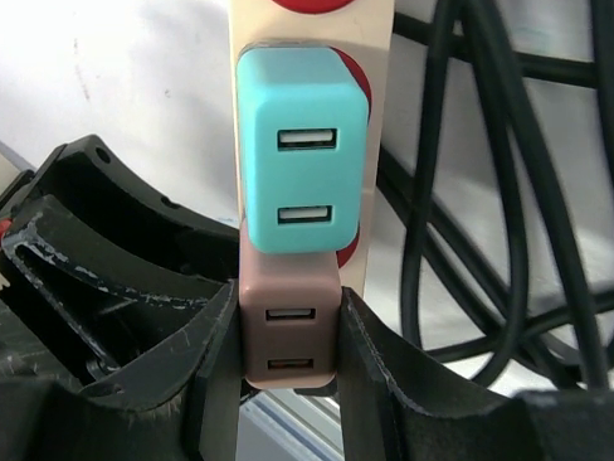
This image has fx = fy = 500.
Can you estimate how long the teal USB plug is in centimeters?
4.8

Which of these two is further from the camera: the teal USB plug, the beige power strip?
beige power strip

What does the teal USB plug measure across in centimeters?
2.7

